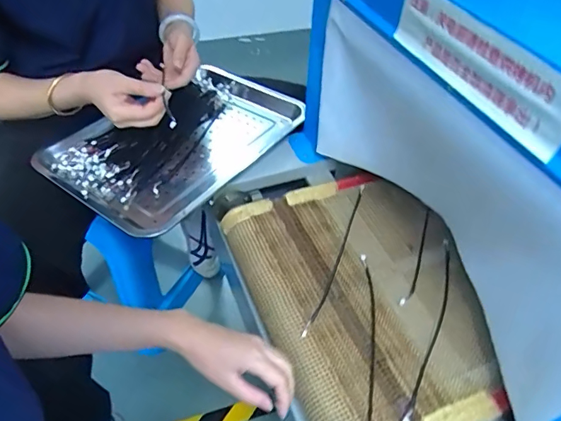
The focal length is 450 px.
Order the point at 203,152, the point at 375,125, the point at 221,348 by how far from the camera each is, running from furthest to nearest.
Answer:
the point at 203,152, the point at 375,125, the point at 221,348

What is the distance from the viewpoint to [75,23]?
2.252 feet

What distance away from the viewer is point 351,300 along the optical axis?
57.5cm

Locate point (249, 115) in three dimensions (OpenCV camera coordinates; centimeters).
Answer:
(-5.7, -17.7, 83.9)

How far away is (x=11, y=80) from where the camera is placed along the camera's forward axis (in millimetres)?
714

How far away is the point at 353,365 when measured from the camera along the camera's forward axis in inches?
20.15

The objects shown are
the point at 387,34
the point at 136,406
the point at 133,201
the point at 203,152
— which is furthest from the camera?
the point at 136,406

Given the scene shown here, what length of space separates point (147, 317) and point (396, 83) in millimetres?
376

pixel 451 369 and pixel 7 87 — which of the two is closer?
pixel 451 369

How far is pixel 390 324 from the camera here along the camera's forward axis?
55.4 cm

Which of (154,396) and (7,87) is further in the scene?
(154,396)

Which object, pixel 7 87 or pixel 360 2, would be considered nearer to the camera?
pixel 360 2

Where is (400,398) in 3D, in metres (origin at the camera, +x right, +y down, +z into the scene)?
(0.130, 0.204, 0.493)

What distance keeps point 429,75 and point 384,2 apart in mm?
121

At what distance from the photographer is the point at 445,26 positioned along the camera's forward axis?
415mm

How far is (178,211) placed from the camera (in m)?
0.652

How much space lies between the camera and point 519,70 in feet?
1.141

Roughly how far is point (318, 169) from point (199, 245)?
1.538 ft

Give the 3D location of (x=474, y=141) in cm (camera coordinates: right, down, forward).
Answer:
(18.4, -6.6, 43.1)

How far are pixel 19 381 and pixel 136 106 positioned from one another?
0.405 m

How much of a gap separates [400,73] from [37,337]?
1.529 ft

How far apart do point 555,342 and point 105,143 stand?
679mm

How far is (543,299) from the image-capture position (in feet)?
1.400
